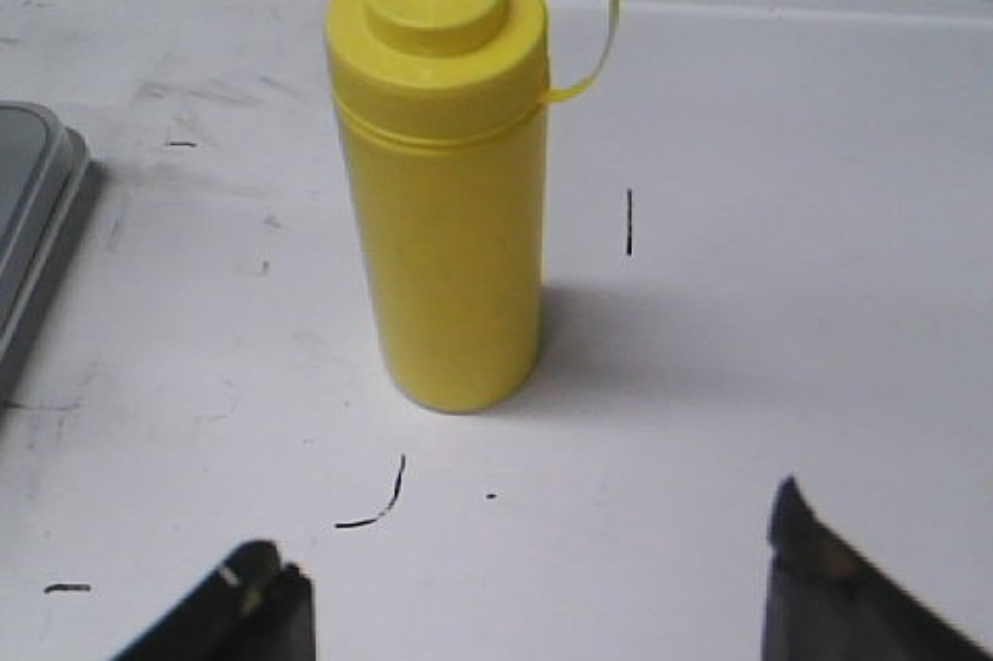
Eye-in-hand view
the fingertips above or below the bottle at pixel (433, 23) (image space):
below
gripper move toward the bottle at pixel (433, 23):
2.4 cm left / 5.2 cm up / 17.0 cm forward
